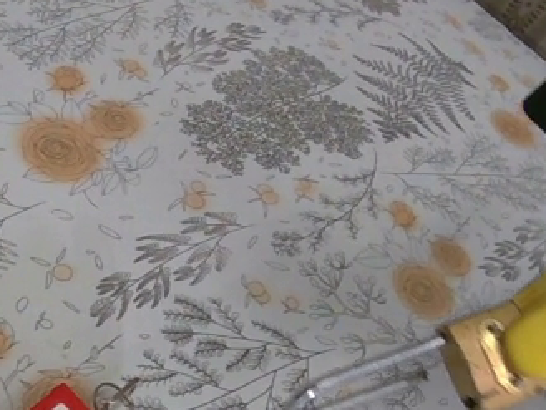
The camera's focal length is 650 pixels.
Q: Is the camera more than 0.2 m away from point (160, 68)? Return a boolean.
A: True
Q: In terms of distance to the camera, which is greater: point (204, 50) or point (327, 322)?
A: Point (204, 50) is farther.
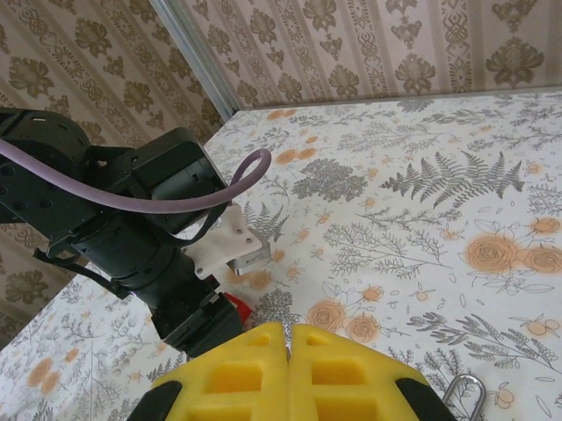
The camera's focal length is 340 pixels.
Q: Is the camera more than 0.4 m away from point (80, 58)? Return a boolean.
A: True
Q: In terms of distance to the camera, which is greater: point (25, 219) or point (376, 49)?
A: Point (376, 49) is farther.
